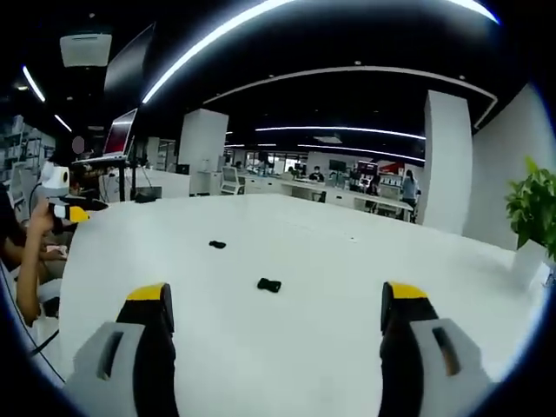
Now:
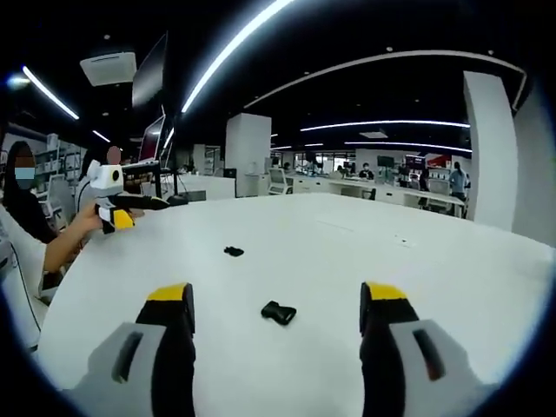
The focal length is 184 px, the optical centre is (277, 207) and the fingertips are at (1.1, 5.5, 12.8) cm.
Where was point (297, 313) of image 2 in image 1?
[282, 297]
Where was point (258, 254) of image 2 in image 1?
[238, 247]
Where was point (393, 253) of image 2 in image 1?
[352, 251]
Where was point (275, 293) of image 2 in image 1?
[261, 274]
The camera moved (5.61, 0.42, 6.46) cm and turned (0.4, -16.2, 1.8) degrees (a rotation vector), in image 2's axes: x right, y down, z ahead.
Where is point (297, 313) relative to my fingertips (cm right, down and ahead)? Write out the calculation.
Match in image 1: (282, 297)
Lens distortion: noticeable, but triangulation still works here
Corrected for the turn = (282, 297) rotated by (-0.4, 16.2, -1.8) degrees = (339, 302)
Parallax in x = 339 - 297 = 42 px
Pixels from centre = 339 - 277 = 62 px
Depth = (focal length * move right - pixels from centre * move ahead) / parallax = (184 * 5.61 - 62 * 6.46) / 42 = (1032.24 - 400.52) / 42 = 631.72 / 42 = 15.0 cm
Right of the camera: about 1.8 cm
Down from the camera: about 9.9 cm
Offset = (right, down, depth) - fingertips = (1.8, 9.9, 15.0) - (1.1, 5.5, 12.8) = (0.7, 4.4, 2.2) cm
Between the fingers? no
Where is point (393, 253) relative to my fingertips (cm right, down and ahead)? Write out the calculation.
Match in image 1: (352, 251)
Lens distortion: too large to triangulate
Depth by eye: about 28.2 cm
Right of the camera: about 21.3 cm
Down from the camera: about 8.4 cm
Offset = (right, down, depth) - fingertips = (21.3, 8.4, 28.2) - (1.1, 5.5, 12.8) = (20.2, 2.9, 15.4) cm
Between the fingers? no
